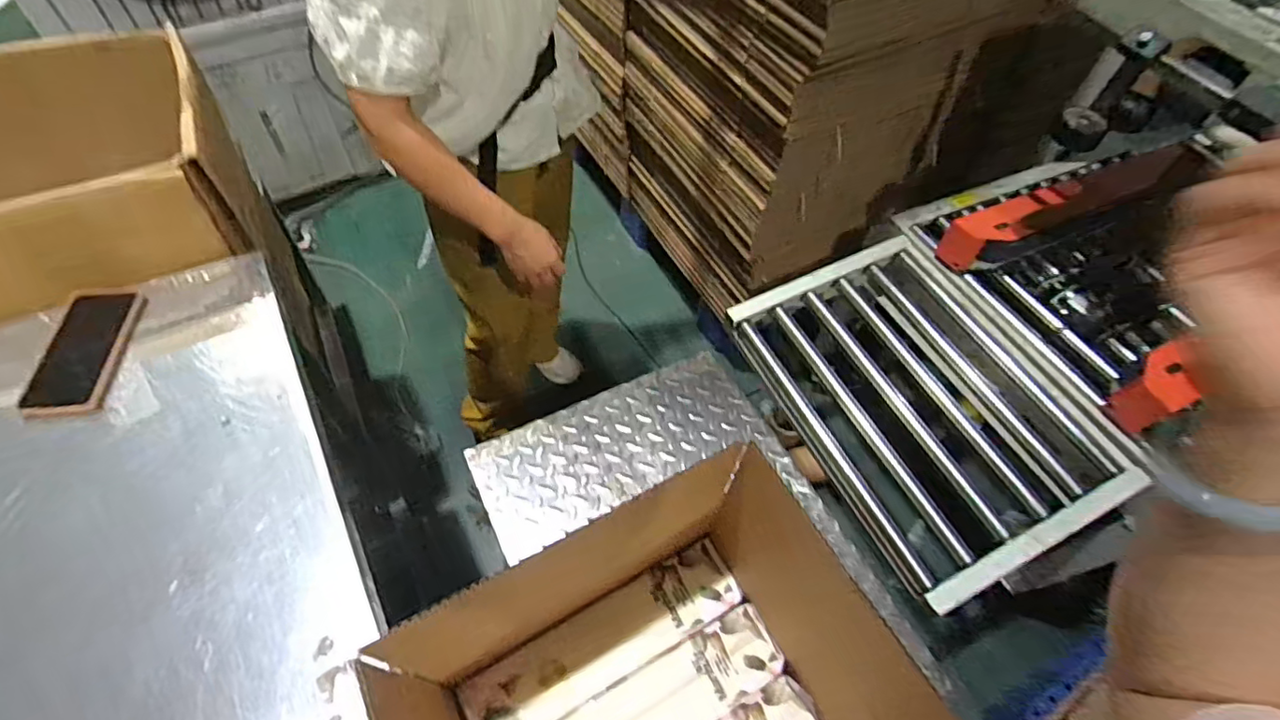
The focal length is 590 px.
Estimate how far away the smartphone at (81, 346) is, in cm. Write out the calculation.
Opposite edges: (120, 291), (53, 416)
Real size across the line of sight ≈ 16.3 cm
Size in pixels = √((120 − 53)² + (416 − 291)²) = 142 px
Distance from the camera = focal length × real size / size in pixels = 590 × 16.3 / 142 = 67.7 cm
